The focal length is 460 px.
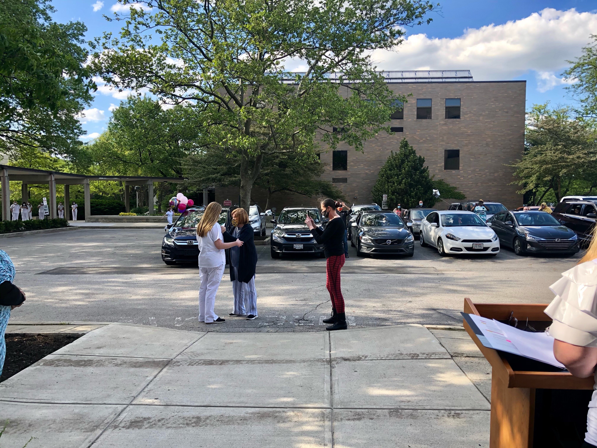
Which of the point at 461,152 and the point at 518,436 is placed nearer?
the point at 518,436

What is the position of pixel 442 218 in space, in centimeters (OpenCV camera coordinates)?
(512, -18, 1627)

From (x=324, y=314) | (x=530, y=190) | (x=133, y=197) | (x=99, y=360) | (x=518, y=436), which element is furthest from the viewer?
(x=133, y=197)

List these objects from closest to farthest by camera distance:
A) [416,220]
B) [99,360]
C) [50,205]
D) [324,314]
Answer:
[99,360], [324,314], [416,220], [50,205]

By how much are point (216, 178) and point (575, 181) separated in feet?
114

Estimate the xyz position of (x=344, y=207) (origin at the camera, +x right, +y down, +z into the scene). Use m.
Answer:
(1.50, -0.54, 15.02)

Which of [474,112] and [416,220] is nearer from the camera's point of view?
[416,220]

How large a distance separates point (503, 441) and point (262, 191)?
38960 mm

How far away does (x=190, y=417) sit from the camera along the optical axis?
12.4 feet

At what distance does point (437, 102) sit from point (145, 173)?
99.5ft

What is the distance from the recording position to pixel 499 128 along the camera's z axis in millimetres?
39500

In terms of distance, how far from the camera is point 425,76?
4438cm

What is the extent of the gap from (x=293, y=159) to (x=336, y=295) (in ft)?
92.5

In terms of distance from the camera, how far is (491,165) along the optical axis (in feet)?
130

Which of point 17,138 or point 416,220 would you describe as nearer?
point 416,220

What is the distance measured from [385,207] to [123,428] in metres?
32.2

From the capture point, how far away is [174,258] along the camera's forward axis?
13.3m

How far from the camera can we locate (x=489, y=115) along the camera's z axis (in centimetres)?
3947

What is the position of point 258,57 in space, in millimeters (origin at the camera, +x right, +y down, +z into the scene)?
(-1512, -6302, 17297)

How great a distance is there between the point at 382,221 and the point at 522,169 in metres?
26.3

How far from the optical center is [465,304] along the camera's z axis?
118 inches

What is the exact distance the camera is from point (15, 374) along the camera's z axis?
472cm

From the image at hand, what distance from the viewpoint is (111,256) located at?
15.7 m
